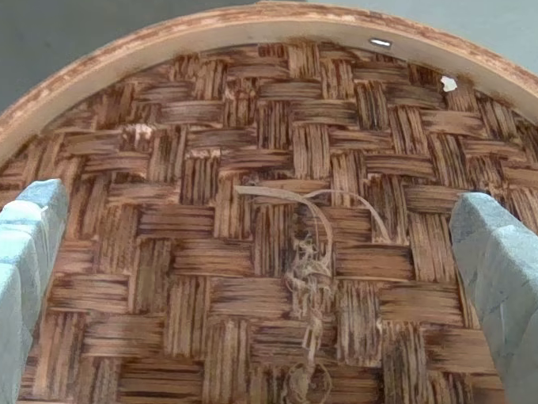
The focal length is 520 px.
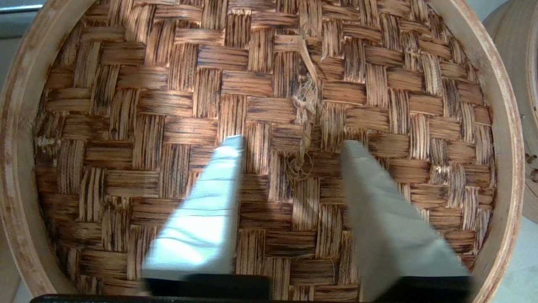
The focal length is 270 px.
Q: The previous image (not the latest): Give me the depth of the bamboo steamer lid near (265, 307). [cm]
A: 15.1 cm.
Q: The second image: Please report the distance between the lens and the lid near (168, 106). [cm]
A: 13.3 cm.
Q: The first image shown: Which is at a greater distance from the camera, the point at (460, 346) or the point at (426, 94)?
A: The point at (426, 94).
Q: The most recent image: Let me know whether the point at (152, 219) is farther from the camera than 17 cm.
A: No.
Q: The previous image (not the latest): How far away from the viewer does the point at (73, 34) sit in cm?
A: 31.5 cm.
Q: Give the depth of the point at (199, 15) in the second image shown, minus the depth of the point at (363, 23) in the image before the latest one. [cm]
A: -6.1 cm.
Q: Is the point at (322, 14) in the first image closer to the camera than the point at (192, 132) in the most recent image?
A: No.
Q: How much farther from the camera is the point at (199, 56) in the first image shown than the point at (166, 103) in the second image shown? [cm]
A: 7.2 cm.
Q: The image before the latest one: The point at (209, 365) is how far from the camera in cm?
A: 14.3 cm.
